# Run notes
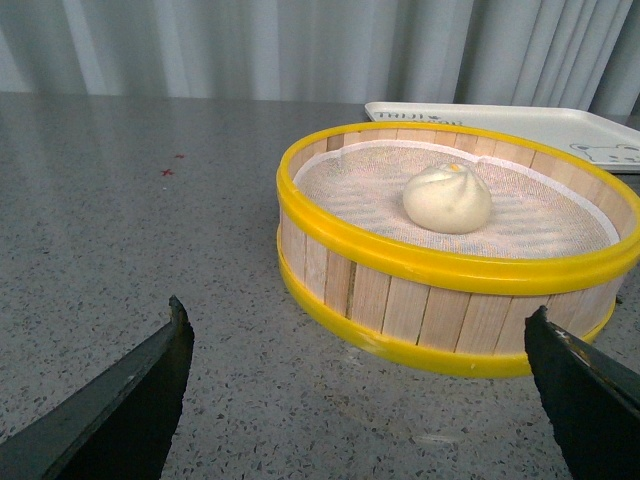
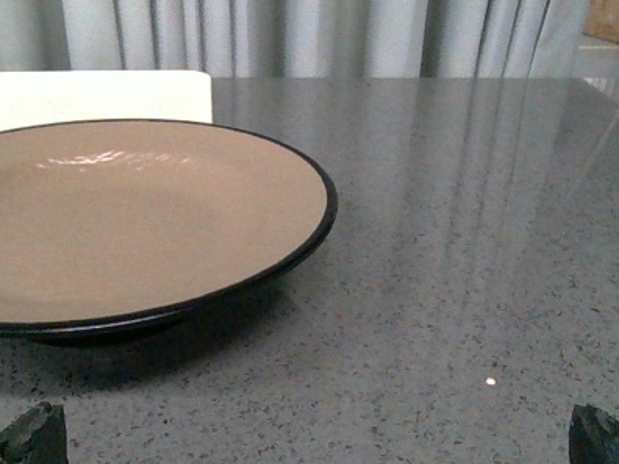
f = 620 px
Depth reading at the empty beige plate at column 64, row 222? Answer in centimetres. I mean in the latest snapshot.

33.0

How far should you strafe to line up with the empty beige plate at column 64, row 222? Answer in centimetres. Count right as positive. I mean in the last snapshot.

-10.9

